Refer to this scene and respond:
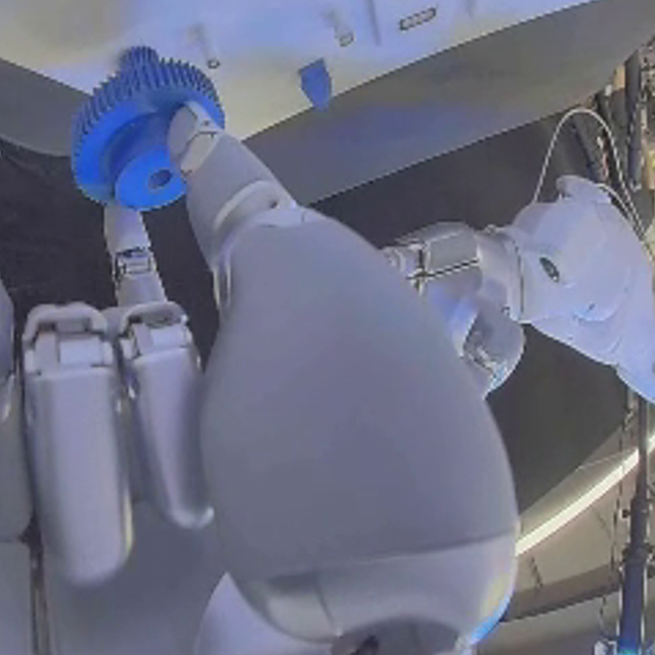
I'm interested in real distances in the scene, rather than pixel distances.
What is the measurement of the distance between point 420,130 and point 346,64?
0.803ft

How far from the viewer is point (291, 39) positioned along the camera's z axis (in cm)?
19.5

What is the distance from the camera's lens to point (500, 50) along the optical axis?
0.939 feet

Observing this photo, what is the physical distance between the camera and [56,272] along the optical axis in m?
0.589

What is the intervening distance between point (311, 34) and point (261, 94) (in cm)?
6.5

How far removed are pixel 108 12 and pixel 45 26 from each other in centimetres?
3.0

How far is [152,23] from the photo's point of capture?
5.40 inches

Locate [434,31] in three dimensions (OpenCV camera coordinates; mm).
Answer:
(84, -161, 225)

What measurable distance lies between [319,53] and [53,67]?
167mm

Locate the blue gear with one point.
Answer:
(146, 127)

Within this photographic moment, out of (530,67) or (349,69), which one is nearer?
(349,69)

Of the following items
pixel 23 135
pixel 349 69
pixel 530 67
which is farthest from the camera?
pixel 530 67

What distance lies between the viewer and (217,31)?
164 mm

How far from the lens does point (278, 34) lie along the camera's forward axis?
0.186 meters

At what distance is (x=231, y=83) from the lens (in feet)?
0.717

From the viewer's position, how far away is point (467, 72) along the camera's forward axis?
0.318m

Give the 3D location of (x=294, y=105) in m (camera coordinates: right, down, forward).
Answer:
(-0.023, -0.147, 0.283)
